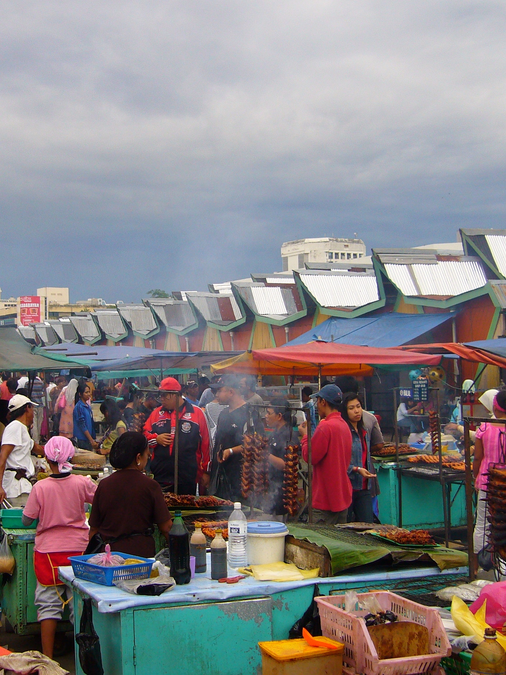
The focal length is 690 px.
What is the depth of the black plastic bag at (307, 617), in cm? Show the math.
Endpoints: (316, 584), (319, 635)
Real size ~ 34.1 cm
Size in pixels = sqrt((319 - 316)**2 + (635 - 584)**2) = 51 px
Depth = focal length * real size / size in pixels = 690 * 34.1 / 51 = 461.4 cm
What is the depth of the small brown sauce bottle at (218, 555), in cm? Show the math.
Endpoints: (218, 531), (219, 579)
Real size ~ 32.9 cm
Size in pixels = sqrt((219 - 218)**2 + (579 - 531)**2) = 48 px
Depth = focal length * real size / size in pixels = 690 * 32.9 / 48 = 472.9 cm
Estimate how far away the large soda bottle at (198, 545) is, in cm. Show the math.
Endpoints: (198, 522), (198, 573)
Real size ~ 35.2 cm
Size in pixels = 573 - 522 = 51 px
Depth = focal length * real size / size in pixels = 690 * 35.2 / 51 = 476.2 cm
